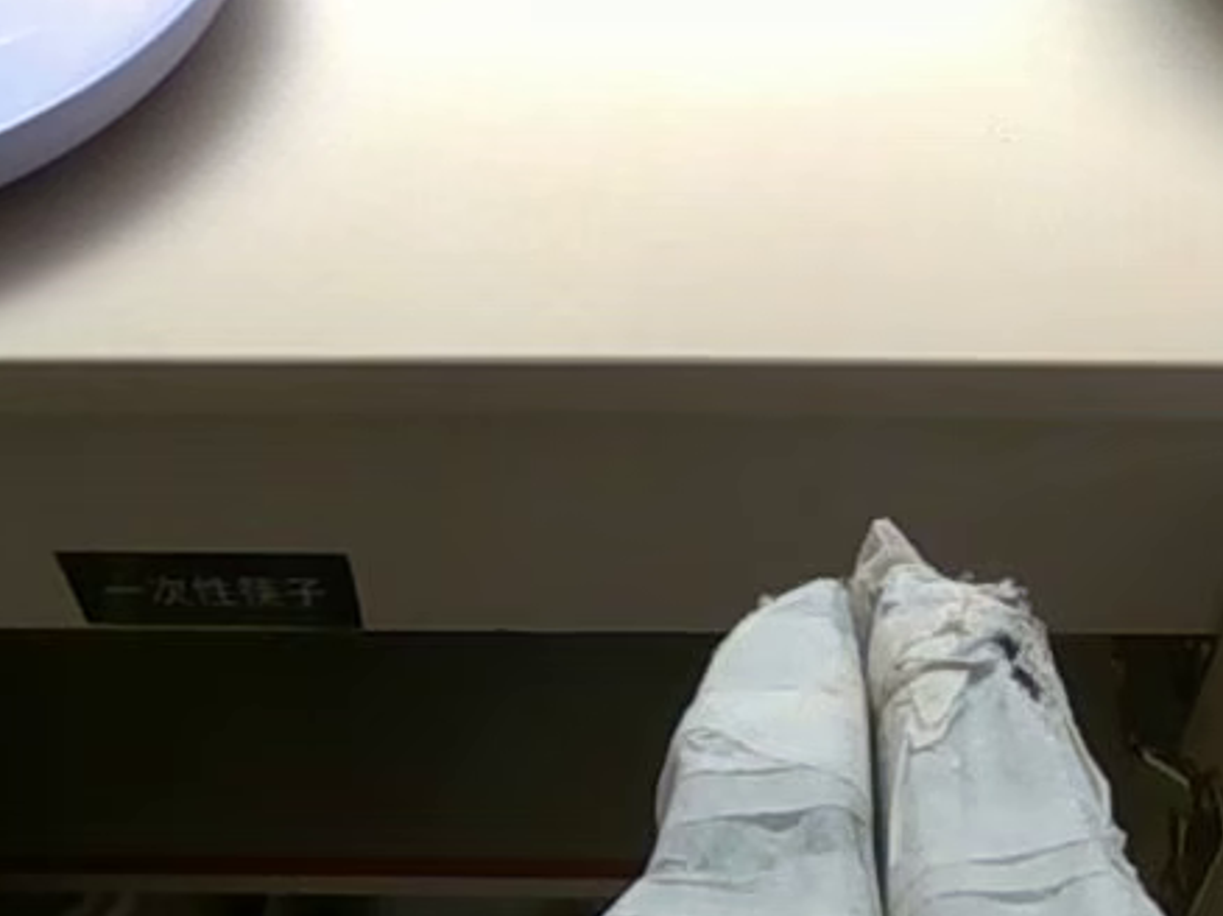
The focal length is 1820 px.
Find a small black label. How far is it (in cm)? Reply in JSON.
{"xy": [208, 587], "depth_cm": 40.8}
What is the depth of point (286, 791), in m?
0.758
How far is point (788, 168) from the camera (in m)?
0.362
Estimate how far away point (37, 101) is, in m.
0.369
